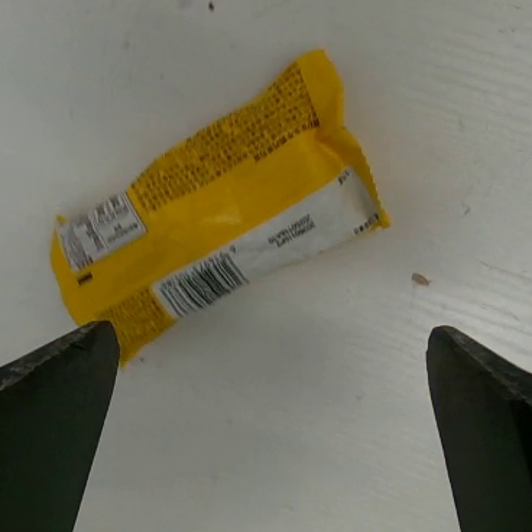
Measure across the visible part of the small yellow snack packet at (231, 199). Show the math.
Real size: about 11.8 cm
Edges: (61, 287), (352, 137)
Size in pixels = sqrt((352 - 61)^2 + (287 - 137)^2) = 327 px
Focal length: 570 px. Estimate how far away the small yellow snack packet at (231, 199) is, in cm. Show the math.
Depth = focal length * real size / size in pixels = 570 * 11.8 / 327 = 20.6 cm
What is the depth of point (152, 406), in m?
0.244
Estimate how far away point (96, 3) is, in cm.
20.0
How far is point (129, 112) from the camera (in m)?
0.210
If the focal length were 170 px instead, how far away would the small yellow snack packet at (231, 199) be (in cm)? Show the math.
Depth = focal length * real size / size in pixels = 170 * 11.8 / 327 = 6.1 cm
